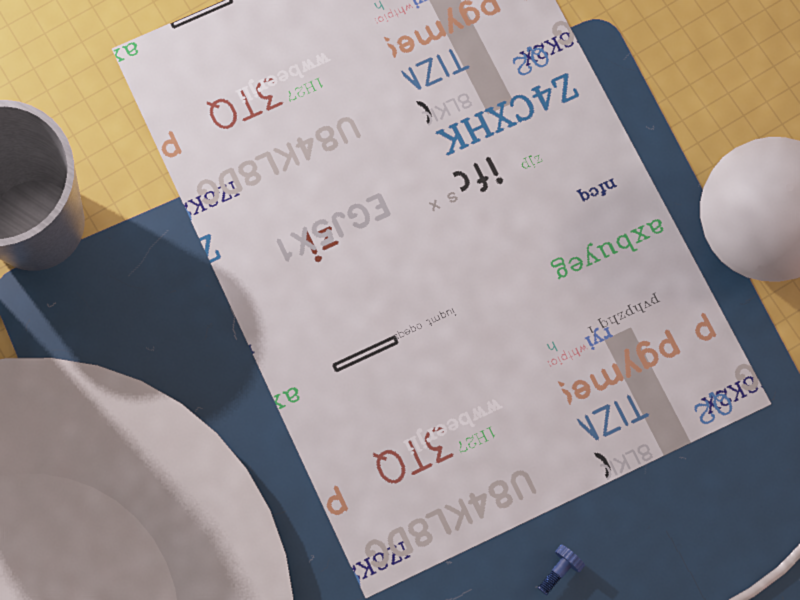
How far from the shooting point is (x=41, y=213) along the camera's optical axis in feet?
2.644

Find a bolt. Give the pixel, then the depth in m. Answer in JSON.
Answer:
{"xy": [561, 568], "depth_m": 0.759}

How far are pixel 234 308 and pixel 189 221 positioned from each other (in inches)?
1.92

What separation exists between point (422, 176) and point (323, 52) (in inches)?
3.18

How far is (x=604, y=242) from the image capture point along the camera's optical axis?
80.6cm

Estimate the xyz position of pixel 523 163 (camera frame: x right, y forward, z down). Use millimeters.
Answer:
(60, 815, -66)

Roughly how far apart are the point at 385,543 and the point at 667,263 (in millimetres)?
190

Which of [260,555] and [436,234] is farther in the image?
[436,234]

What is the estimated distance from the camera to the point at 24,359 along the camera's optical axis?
0.778 metres

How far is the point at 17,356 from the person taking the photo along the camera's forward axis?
0.793 metres

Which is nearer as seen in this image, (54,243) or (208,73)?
(54,243)

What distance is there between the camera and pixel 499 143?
818 millimetres

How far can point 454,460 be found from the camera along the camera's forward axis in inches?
30.73

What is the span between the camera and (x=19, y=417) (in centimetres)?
77.5

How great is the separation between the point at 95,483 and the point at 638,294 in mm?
270

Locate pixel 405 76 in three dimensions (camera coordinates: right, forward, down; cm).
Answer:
(0.3, 82.6, -11.0)

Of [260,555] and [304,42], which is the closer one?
[260,555]

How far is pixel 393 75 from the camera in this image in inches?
32.54
